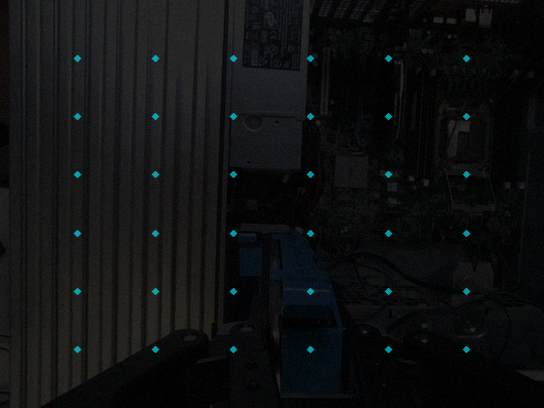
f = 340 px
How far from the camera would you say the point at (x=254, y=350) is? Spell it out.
One hundred millimetres
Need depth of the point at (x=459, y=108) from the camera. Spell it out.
Four hundred forty-three millimetres
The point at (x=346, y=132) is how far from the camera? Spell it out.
Four hundred forty millimetres
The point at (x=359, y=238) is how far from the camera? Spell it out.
Four hundred fifty-two millimetres
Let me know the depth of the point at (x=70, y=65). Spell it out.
Four hundred thirty-eight millimetres
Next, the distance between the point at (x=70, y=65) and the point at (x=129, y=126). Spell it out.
One hundred eleven millimetres
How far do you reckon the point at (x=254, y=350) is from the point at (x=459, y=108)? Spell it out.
Four hundred sixty-one millimetres
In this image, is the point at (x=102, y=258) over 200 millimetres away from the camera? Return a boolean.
True
